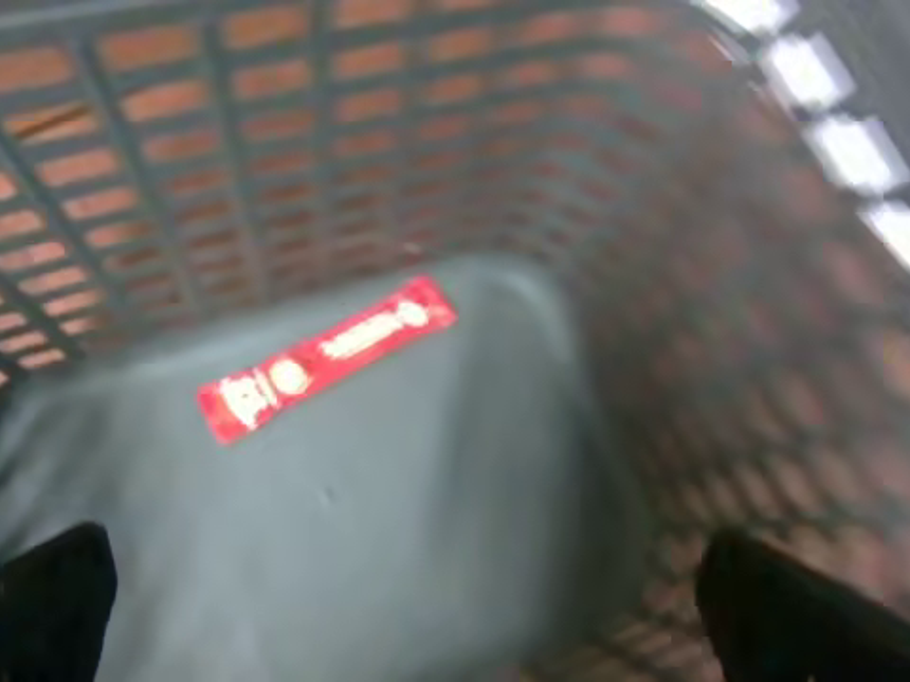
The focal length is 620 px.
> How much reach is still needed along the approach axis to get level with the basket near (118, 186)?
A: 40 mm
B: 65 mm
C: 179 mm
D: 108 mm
C
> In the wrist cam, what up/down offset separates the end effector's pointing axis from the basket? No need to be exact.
20 mm up
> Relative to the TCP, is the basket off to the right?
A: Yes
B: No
B
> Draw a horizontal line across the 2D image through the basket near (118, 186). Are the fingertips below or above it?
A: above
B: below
B
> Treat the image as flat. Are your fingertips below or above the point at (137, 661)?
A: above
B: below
A
